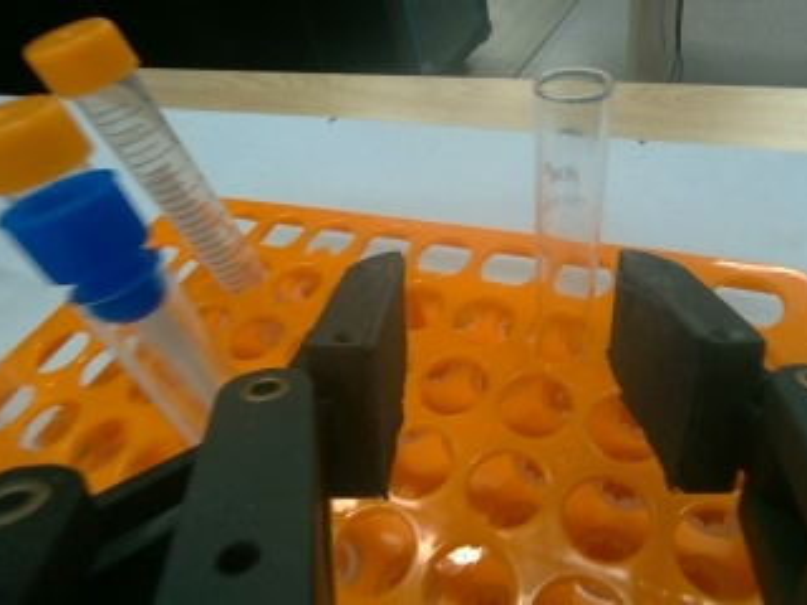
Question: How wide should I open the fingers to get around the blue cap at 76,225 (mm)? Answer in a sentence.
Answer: The breadth of the blue cap at 76,225 is about 14 millimetres.

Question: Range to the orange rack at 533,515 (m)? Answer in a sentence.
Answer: In this image, the depth of the orange rack at 533,515 is roughly 0.119 metres.

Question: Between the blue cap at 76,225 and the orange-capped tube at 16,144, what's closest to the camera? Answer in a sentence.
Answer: Comparing the blue cap at 76,225 and the orange-capped tube at 16,144, the smaller distance from the camera belongs to the blue cap.

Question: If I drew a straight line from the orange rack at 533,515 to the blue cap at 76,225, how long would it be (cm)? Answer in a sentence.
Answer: distance from the orange rack at 533,515 to the blue cap at 76,225 is roughly 9.9 centimetres

